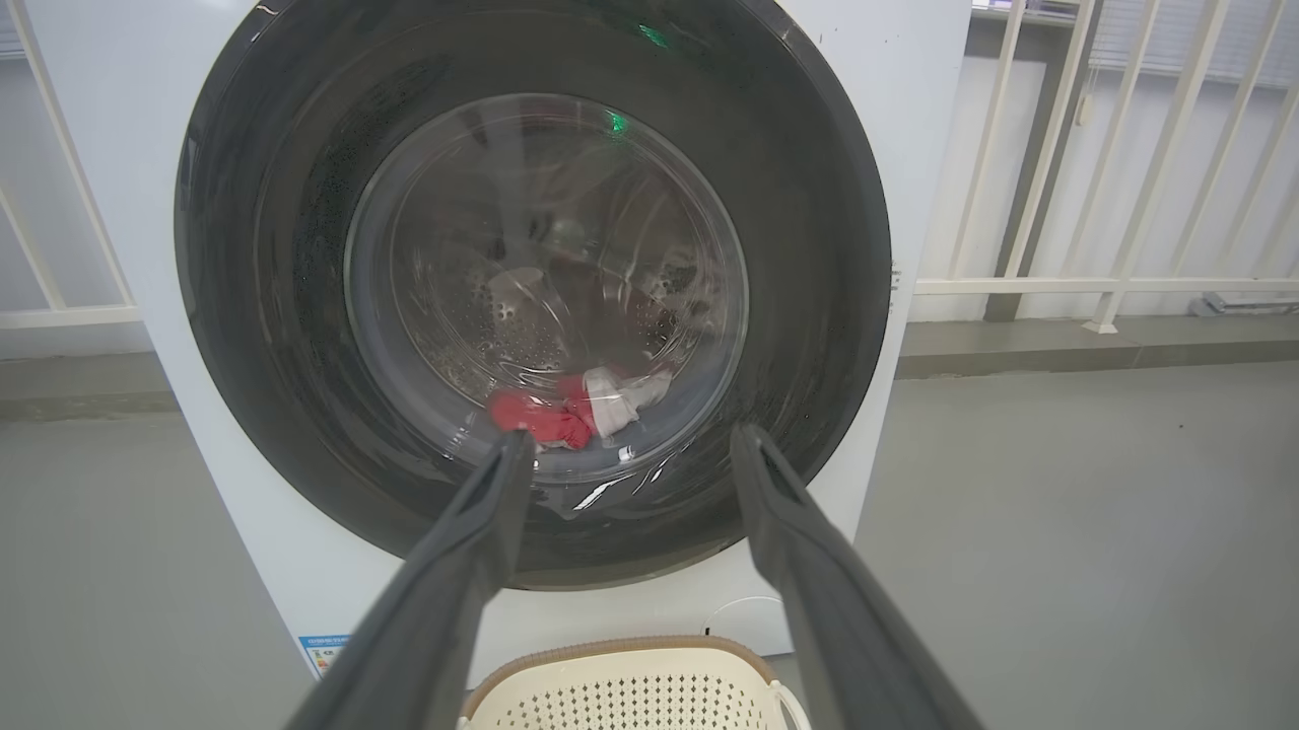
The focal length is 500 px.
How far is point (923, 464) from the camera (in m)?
1.02
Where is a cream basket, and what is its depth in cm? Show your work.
Position in the image: (629, 689)
Edge pixels: (482, 682), (780, 682)
Apparent size = 780 - 482 = 298 px
True size ~ 27.4 cm
Depth = focal length * true size / apparent size = 500 * 27.4 / 298 = 46.0 cm
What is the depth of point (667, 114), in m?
0.31
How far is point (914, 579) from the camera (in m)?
0.74
